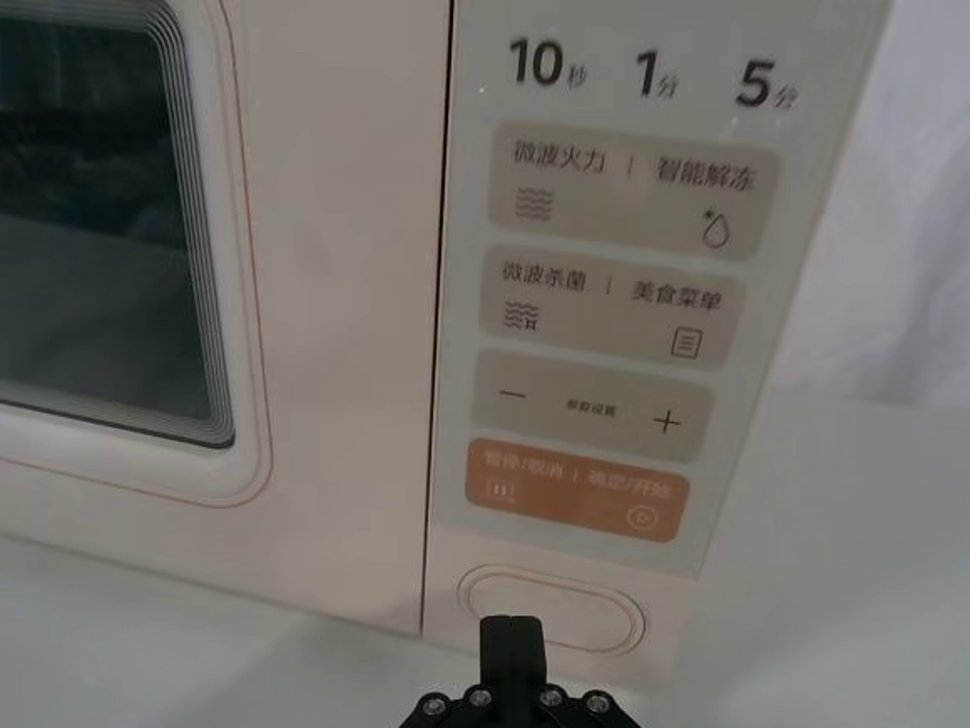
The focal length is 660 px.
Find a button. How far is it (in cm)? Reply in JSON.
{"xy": [584, 618], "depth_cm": 20.3}
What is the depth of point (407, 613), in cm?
22.1
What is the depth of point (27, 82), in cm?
16.2
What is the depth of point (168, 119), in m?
0.158
